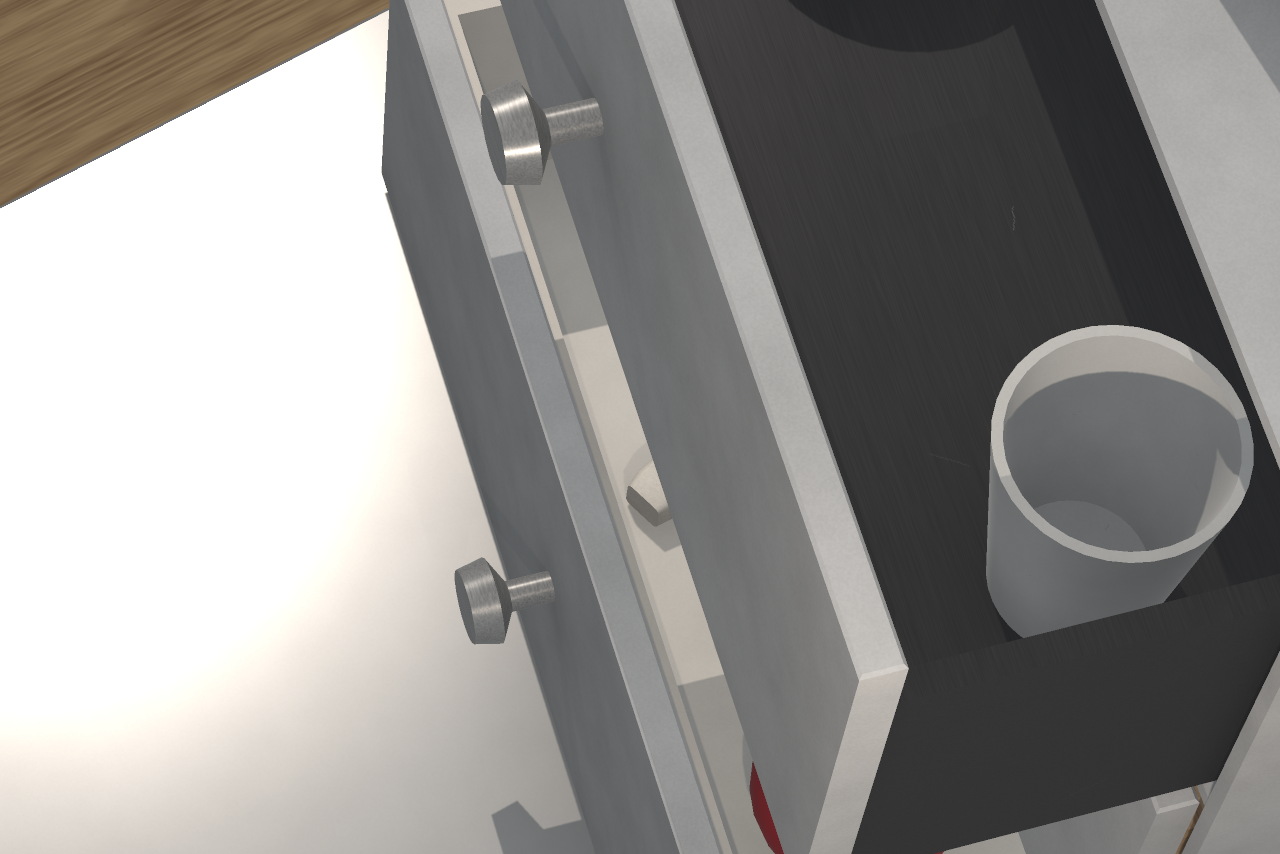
Out of the surface at x=21, y=459 and the cup at x=1108, y=475, the one further from the camera is the surface at x=21, y=459.
Taking depth into account, the cup at x=1108, y=475 and the surface at x=821, y=702 are 15 cm apart.
In terms of distance to the camera, between the surface at x=906, y=52 and the surface at x=371, y=740 the larger belongs to the surface at x=371, y=740.
Weighing the surface at x=821, y=702 against the surface at x=747, y=128 for camera distance, the nearer is the surface at x=821, y=702.
As far as I can tell, the surface at x=880, y=455 is 125 cm from the camera.
Between the surface at x=21, y=459 and the surface at x=906, y=52, the distance is 40 cm.
Going straight from the surface at x=747, y=128 to the surface at x=585, y=91 covers 8 cm.
